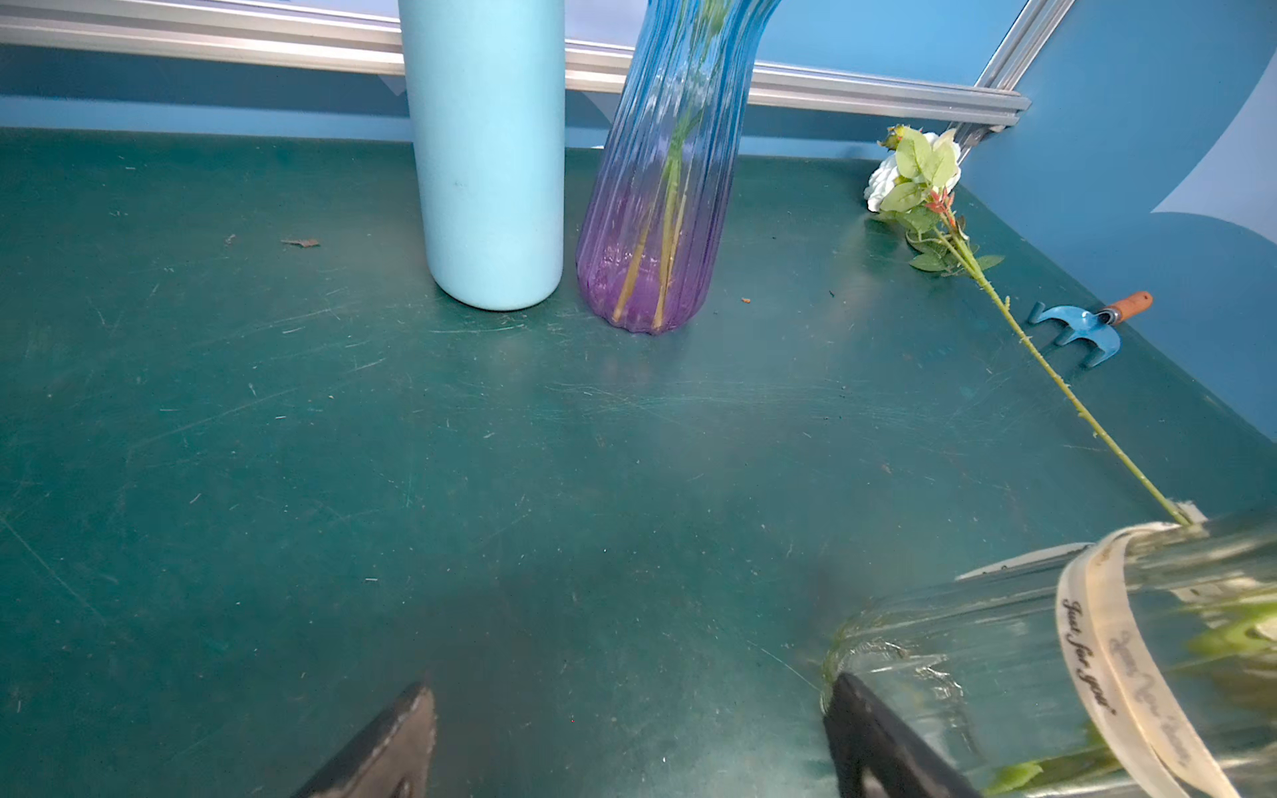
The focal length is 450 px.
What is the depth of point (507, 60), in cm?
21.2
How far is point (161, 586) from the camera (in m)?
0.193
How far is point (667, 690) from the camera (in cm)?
20.9
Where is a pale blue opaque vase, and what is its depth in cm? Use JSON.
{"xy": [481, 48], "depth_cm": 20.6}
